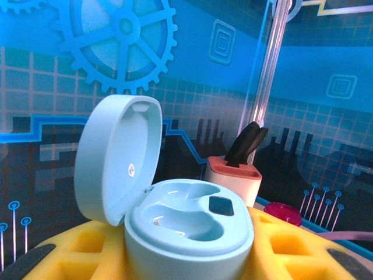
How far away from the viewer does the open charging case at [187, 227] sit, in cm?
7.0 centimeters.

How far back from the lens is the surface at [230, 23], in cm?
70.1 centimeters.

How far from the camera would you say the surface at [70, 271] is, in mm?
56 millimeters.

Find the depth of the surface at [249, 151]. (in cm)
62.3 centimeters.

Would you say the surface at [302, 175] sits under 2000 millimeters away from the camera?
Yes.

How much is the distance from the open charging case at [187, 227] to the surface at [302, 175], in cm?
87.7 centimeters.

